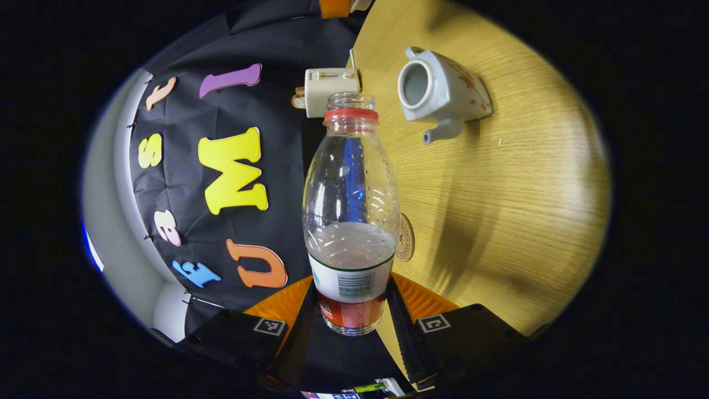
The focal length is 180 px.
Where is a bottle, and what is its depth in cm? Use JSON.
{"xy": [350, 194], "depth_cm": 8.6}
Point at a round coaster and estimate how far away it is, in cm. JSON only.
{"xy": [405, 247], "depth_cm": 31.5}
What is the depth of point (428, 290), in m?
0.102
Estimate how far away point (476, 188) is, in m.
0.152
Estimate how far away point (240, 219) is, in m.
0.612
